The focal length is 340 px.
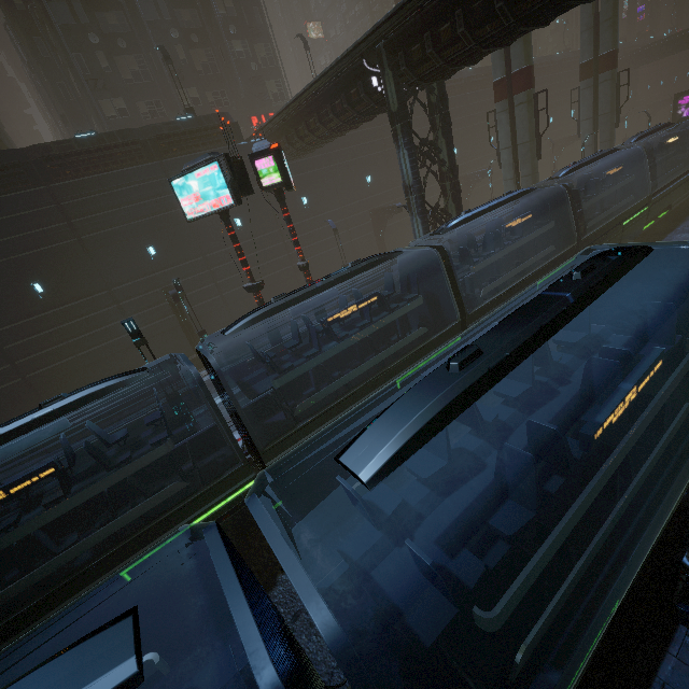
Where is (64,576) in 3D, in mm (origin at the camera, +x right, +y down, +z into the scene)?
(-6093, 5040, 7484)

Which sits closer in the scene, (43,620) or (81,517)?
(43,620)

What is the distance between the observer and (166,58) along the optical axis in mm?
22641

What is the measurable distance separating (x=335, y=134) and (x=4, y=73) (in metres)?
92.9

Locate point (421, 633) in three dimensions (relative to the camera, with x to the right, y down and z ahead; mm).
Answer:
(757, 2843, 3389)

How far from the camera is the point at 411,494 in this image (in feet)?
15.9

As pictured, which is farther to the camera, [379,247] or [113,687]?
[379,247]

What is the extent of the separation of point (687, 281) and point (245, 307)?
24.1m

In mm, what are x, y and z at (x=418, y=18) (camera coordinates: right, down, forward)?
(2530, -11174, 11820)

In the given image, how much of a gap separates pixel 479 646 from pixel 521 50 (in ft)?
83.2

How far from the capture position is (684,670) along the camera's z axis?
4.91 m

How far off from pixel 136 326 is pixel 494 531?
38.4ft

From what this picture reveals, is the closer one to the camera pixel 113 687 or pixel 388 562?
pixel 113 687

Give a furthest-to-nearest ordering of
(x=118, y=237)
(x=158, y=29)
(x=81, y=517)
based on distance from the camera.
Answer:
(x=158, y=29) → (x=118, y=237) → (x=81, y=517)

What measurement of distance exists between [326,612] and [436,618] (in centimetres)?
172

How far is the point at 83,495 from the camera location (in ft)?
22.9

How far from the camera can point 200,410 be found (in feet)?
53.8

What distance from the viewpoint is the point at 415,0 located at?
1152 cm

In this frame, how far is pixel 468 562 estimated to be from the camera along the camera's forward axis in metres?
3.54

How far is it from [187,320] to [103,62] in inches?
840

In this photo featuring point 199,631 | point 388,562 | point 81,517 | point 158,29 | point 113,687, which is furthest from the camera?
point 158,29

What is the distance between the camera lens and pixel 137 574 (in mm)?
7629

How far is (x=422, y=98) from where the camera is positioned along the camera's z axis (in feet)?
104
